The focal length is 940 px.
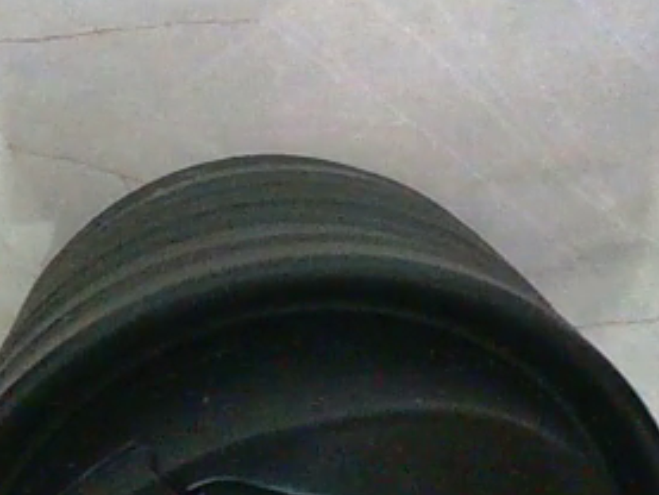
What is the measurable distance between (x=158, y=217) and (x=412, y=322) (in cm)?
4.2

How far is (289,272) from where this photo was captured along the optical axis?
90mm

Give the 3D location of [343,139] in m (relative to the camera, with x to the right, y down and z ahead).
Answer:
(0.002, -0.017, 0.150)

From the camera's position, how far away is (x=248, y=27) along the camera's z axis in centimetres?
14.4

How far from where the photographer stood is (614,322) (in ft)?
0.533

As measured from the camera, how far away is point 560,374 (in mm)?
97

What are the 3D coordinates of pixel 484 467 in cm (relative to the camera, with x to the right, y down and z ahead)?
(1.3, 1.9, 8.0)

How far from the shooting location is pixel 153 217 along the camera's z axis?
0.398ft

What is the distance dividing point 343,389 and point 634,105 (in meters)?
0.095

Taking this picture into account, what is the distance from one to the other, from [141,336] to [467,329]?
0.032 m

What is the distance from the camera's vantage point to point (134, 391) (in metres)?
0.087

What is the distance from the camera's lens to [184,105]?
0.476ft

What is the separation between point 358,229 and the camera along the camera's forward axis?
0.343 feet

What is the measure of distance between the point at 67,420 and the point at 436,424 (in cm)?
3.5

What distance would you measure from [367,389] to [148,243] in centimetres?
3.9

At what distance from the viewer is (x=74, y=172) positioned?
0.144 meters

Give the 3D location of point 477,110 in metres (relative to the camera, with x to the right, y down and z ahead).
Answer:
(0.023, -0.021, 0.152)

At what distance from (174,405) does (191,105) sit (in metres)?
0.072
